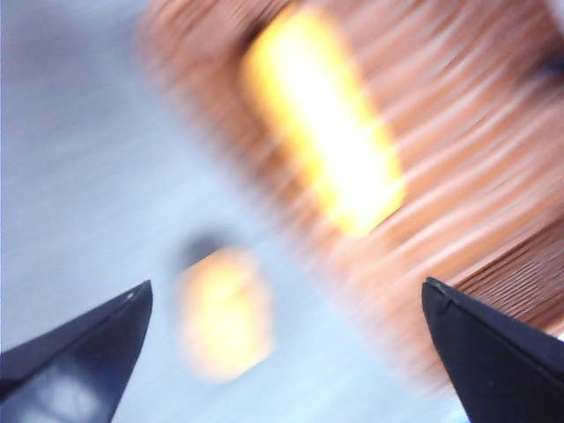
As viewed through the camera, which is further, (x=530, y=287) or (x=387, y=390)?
(x=530, y=287)

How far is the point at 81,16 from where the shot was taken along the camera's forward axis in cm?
33.0

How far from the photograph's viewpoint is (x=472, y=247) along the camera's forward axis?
1.280 feet

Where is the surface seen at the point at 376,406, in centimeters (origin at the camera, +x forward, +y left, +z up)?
(36.8, -8.0, -17.8)

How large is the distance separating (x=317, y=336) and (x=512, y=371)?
28.2 centimetres

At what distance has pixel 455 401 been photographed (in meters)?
0.39

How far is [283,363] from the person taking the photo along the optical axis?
0.35m

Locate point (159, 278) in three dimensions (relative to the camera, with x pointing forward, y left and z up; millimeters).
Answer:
(327, 105, -54)

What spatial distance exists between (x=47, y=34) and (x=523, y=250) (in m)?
0.47

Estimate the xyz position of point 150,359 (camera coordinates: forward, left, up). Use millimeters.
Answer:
(319, 110, -117)

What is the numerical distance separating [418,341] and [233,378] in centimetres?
17.9

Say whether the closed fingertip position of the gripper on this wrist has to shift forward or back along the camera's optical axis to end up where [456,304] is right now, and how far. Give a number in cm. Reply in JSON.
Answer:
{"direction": "back", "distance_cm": 2.2}

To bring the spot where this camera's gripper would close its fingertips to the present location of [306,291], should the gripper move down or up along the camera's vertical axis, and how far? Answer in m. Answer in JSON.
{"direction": "down", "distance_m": 0.045}

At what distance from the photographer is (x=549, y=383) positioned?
3.07 inches

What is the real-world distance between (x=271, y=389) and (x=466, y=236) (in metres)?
0.23

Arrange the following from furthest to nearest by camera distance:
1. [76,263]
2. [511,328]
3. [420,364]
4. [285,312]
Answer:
[420,364]
[285,312]
[76,263]
[511,328]

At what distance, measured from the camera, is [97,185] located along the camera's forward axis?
32.0 cm

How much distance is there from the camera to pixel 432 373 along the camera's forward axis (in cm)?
38.8

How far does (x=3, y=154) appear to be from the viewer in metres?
0.30

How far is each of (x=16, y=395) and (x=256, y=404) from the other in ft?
0.97

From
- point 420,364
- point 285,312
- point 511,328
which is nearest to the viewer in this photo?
point 511,328

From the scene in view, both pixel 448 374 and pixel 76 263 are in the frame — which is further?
pixel 76 263

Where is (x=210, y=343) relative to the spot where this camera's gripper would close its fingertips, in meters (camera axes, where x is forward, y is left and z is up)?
(0.157, 0.057, -0.068)

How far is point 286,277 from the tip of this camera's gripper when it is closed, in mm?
226

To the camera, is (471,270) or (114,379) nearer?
(114,379)

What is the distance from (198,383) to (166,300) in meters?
0.07

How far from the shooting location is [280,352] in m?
0.35
